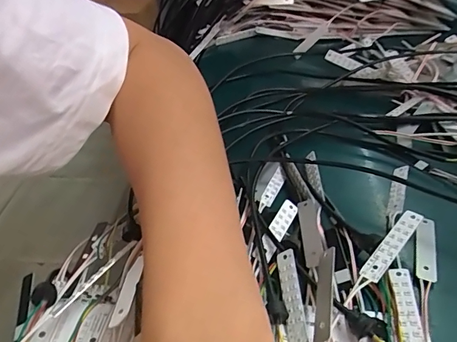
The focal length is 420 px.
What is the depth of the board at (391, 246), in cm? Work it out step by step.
Edges: (416, 213), (366, 279)
Physical size: about 5.2 cm
Apparent size = sqrt((416 - 366)^2 + (279 - 213)^2) = 83 px
Distance = focal length * physical size / apparent size = 420 * 5.2 / 83 = 26.3 cm
